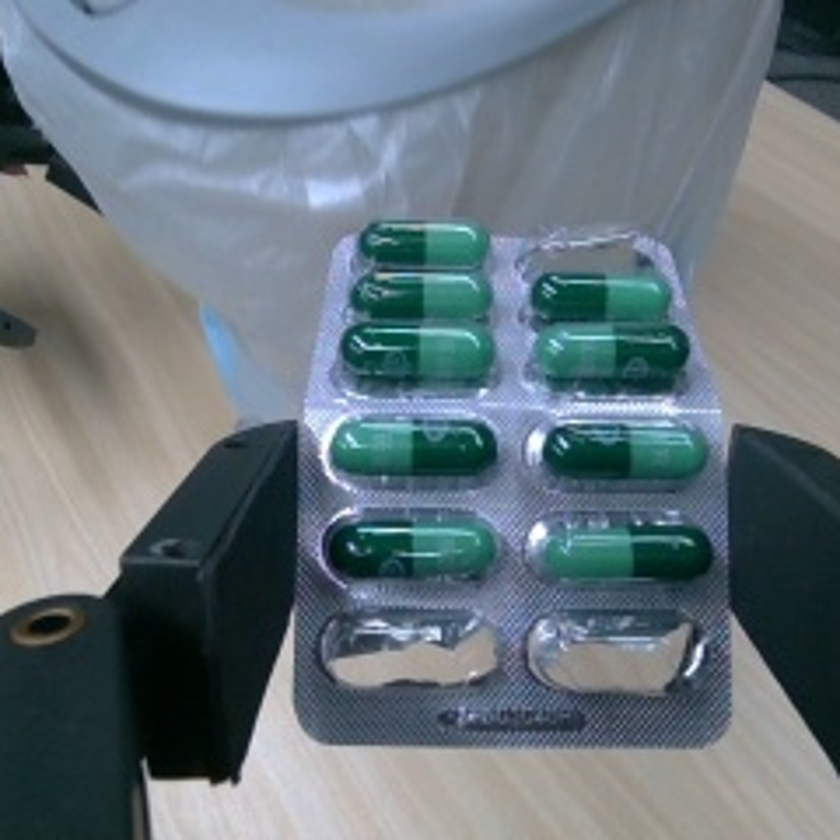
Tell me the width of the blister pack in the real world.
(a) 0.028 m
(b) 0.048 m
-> (b)
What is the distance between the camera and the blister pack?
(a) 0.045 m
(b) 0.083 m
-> (b)
